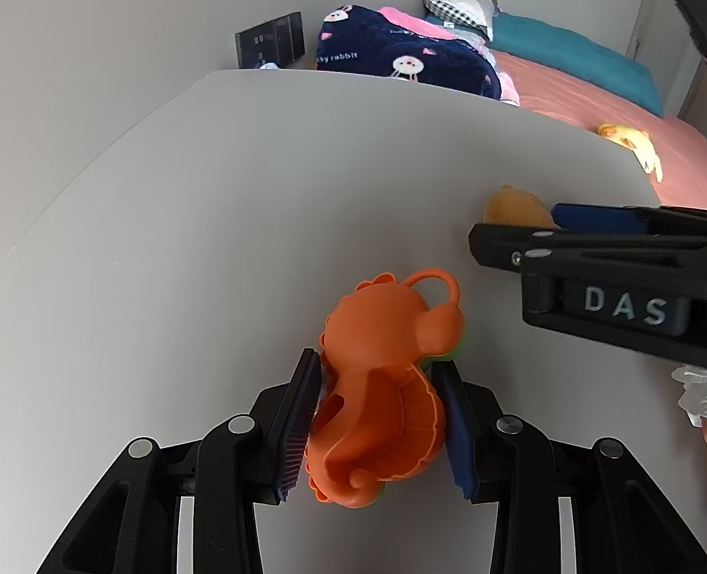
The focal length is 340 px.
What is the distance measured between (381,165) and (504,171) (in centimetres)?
8.4

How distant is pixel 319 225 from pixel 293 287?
0.040 metres

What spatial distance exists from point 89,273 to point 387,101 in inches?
10.29

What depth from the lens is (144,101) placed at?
266 millimetres

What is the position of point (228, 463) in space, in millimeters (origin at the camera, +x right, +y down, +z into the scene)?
(-27, 38, 64)

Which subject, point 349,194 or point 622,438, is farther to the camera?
point 349,194

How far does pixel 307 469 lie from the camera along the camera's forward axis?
0.099m

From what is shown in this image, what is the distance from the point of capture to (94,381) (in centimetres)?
12.1

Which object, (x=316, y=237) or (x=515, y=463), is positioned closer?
(x=515, y=463)

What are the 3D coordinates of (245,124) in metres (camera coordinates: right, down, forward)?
(-0.088, -0.129, 0.245)

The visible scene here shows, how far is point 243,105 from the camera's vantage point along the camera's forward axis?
0.269 m

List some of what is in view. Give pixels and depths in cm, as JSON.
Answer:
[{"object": "orange toy", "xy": [385, 391], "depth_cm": 9.6}, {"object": "pale grey table", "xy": [198, 240], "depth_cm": 17.0}]

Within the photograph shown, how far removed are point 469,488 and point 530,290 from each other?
0.166ft

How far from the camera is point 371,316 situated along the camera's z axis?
0.105 m

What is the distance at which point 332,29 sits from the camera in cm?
43.8

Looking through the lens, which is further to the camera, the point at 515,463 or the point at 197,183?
the point at 197,183

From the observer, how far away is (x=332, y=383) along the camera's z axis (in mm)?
109

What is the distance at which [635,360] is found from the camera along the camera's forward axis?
124 millimetres
